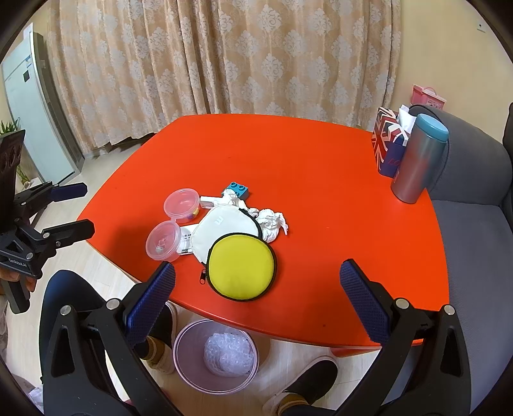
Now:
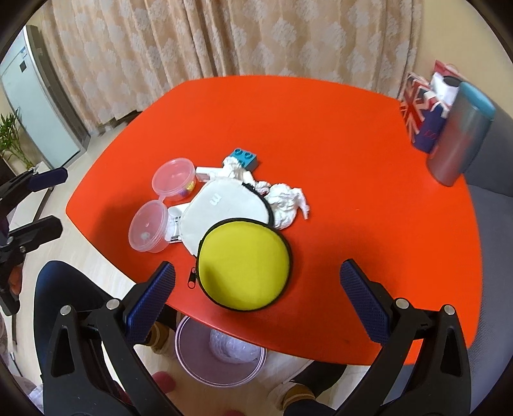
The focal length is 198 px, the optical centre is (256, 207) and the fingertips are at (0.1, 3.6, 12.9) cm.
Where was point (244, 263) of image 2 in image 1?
[242, 263]
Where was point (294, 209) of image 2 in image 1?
[277, 227]
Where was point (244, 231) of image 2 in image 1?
[241, 241]
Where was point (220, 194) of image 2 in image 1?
[223, 216]
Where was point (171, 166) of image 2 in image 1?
[179, 194]
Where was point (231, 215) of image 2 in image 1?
[232, 231]
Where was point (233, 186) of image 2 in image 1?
[232, 210]
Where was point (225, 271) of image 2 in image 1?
[228, 269]
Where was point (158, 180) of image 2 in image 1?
[169, 205]
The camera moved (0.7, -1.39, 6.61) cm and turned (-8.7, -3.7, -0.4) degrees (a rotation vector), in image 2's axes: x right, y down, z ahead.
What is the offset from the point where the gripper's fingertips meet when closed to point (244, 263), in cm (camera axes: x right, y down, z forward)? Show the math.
Same point in image 1: (242, 263)
Lens distortion: small
Corrected for the turn = (242, 263) rotated by (8.7, 3.7, 0.4) degrees = (255, 231)
Shift in y = 231 - 263 = -32 px
Pixels from centre = 231 - 207 = 24 px
Depth = (focal length * move down - pixels from centre * move ahead) / shift = (198 * (-1.39) - 24 * 6.61) / (-32) = (-275.22 - 158.64) / (-32) = -433.86 / (-32) = 13.6 cm
Right of the camera: about -0.9 cm
Down from the camera: about 4.0 cm
Offset = (right, down, depth) - fingertips = (-0.9, 4.0, 13.6) - (0.1, 3.6, 12.9) = (-1.0, 0.4, 0.7) cm
Would the fingertips close on that exact spot? maybe
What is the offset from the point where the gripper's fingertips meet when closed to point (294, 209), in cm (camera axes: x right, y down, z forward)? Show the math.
Same point in image 1: (277, 227)
Lens distortion: too large to triangulate
Depth: about 19.3 cm
Right of the camera = (x - centre x) * depth / focal length = (294 - 256) * 19.3 / 198 = 3.7 cm
Down from the camera = (y - centre y) * depth / focal length = (209 - 207) * 19.3 / 198 = 0.2 cm
Offset = (right, down, depth) - fingertips = (3.7, 0.2, 19.3) - (0.1, 3.6, 12.9) = (3.6, -3.4, 6.4) cm
Would the fingertips close on that exact spot? no
